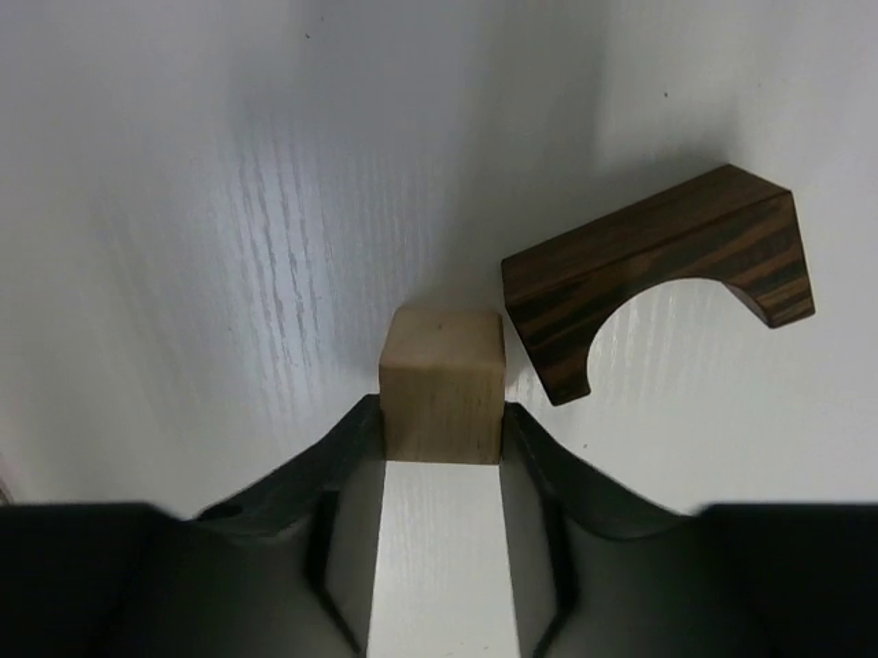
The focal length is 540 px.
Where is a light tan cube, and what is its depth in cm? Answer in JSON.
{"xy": [443, 366], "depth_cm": 12.4}
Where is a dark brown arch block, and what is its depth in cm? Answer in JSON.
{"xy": [645, 254], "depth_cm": 11.1}
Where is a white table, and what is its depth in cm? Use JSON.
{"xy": [192, 206], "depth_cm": 13.7}
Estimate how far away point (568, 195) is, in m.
0.132
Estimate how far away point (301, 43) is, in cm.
11.9
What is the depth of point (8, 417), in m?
0.172
